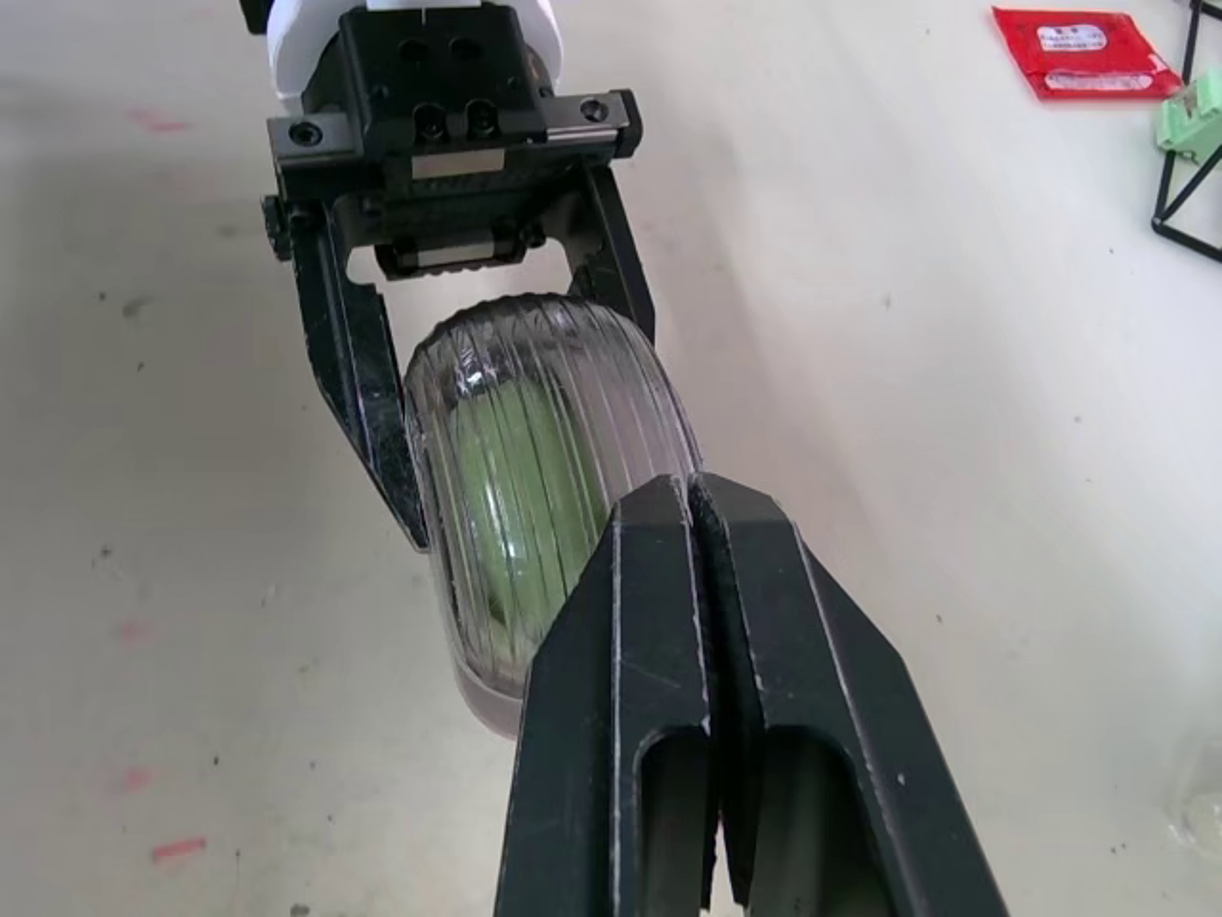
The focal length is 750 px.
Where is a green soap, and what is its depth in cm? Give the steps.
Pixel: (531, 495)
Opposite edges: (468, 528), (600, 495)
Size in the image = sqrt((600 - 468)^2 + (528 - 495)^2) = 136 px
Real size ≈ 2.0 cm
Depth = focal length * real size / size in the image = 750 * 2.0 / 136 = 11.0 cm
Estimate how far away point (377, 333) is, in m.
0.142
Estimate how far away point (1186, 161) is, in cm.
30.5
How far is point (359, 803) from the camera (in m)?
0.173
